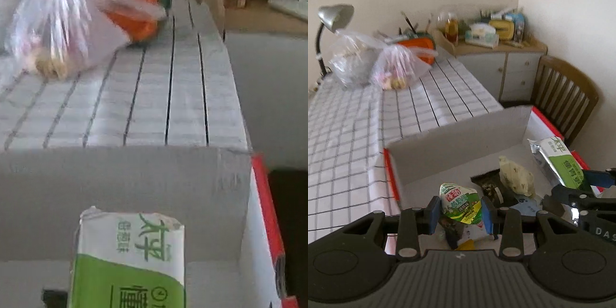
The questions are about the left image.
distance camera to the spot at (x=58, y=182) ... 31 cm
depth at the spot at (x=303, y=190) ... 91 cm
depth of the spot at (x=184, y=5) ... 93 cm
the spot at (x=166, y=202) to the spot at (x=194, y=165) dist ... 4 cm
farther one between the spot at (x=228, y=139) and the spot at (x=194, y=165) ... The spot at (x=228, y=139)
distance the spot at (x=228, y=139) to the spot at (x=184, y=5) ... 53 cm
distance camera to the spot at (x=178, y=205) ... 31 cm
